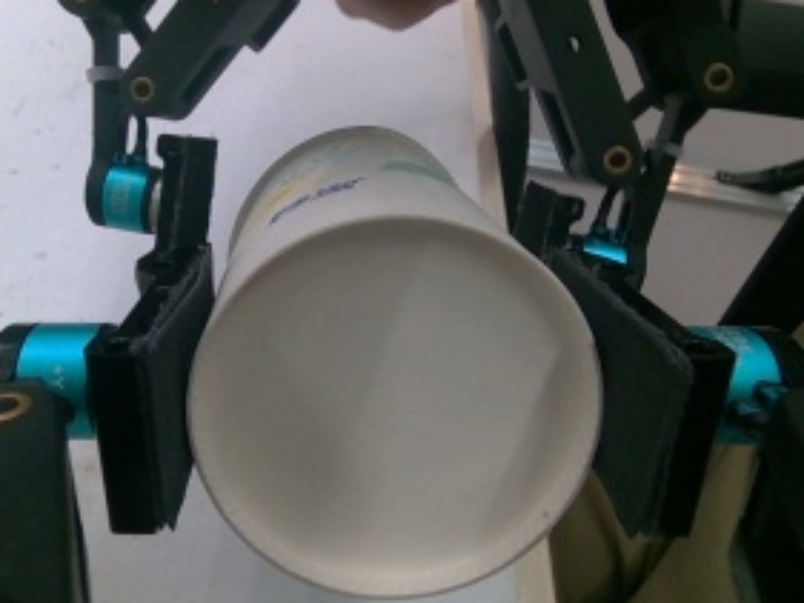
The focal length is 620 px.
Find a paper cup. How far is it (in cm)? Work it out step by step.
Pixel: (396, 384)
Edges: (232, 526), (515, 243)
Size in the image = √((515 − 232)² + (526 − 243)²) = 400 px
True size ≈ 5.4 cm
Depth = focal length × true size ÷ size in the image = 620 × 5.4 ÷ 400 = 8.4 cm
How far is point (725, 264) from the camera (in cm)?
105.1
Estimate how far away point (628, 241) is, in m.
0.128
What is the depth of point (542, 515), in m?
0.085
